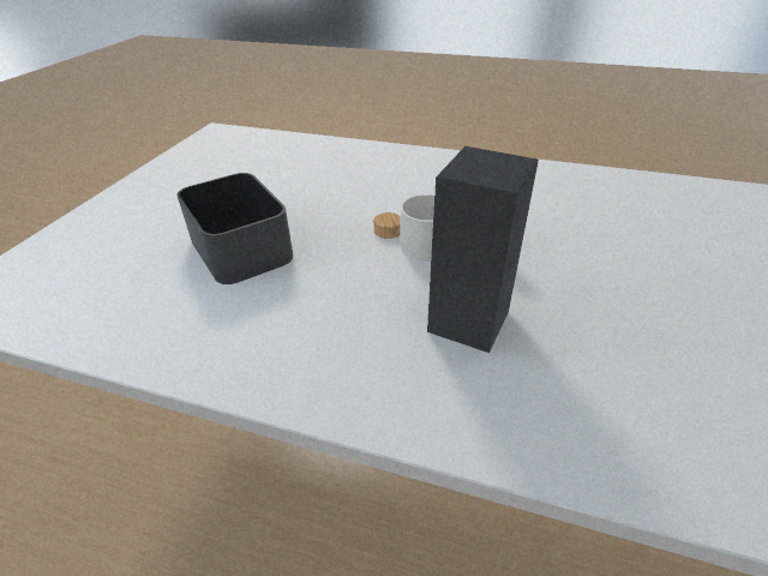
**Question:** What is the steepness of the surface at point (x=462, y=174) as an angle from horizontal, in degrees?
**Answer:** 0

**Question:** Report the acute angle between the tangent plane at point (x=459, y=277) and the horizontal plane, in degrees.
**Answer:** 90

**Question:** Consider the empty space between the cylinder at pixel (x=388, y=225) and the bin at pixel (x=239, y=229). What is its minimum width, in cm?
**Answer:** 15.4

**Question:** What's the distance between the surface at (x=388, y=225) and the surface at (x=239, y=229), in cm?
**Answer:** 26.3

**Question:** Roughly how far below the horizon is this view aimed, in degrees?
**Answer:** 39

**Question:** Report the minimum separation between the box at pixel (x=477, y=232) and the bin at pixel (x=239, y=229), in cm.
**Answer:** 27.6

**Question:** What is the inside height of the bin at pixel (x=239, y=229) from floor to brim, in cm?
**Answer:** 9.0

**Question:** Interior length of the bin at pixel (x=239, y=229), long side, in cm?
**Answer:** 17.7

